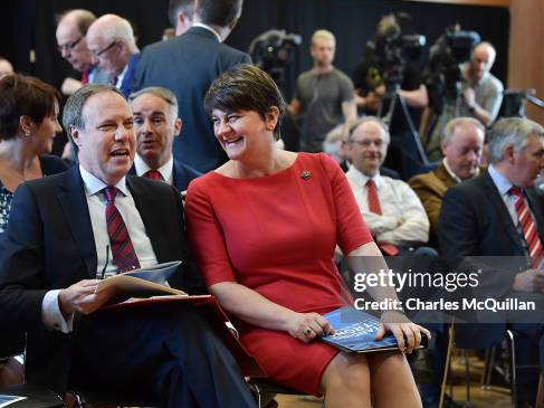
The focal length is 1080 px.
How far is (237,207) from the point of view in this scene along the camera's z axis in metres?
3.14

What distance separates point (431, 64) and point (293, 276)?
5628 millimetres

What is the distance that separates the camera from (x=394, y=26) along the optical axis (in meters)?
8.51

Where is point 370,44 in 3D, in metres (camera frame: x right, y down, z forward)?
(0.77, -1.26, 8.54)

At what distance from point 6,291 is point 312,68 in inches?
293

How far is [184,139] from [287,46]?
3.35 metres

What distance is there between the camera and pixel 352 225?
322 cm

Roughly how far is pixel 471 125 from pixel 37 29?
14.8 ft

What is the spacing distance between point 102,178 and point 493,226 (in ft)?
6.77

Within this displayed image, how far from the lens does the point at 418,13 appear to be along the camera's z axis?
10665mm

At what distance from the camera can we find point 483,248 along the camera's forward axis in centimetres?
461

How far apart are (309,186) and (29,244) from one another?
833mm

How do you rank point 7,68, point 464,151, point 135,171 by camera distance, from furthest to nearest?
point 7,68 → point 464,151 → point 135,171

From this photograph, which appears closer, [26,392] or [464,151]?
[26,392]

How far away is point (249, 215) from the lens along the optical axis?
3.13 m

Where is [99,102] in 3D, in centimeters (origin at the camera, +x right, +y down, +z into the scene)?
(-49, -29, 310)

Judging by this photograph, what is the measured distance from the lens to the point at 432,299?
4647 mm

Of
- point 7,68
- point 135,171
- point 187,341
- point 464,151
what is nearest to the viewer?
point 187,341

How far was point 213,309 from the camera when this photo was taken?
2.81 metres

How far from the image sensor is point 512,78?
11.1 meters

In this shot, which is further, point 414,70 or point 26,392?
point 414,70

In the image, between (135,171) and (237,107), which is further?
(135,171)

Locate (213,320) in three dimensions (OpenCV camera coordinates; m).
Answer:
(-0.15, 0.30, 2.85)
